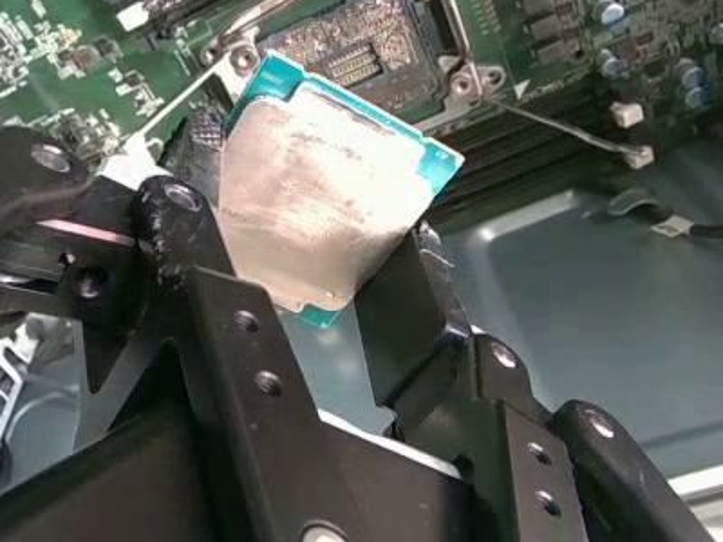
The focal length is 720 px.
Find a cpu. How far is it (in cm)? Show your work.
Position in the image: (324, 206)
Endpoints: (223, 146), (396, 244)
Size in pixels = sqrt((396 - 223)^2 + (244 - 146)^2) = 199 px
Real size: about 4.1 cm
Depth = focal length * real size / size in pixels = 720 * 4.1 / 199 = 14.8 cm
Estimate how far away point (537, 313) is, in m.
0.269
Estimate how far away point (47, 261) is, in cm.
10.3
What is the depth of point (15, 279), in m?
0.101
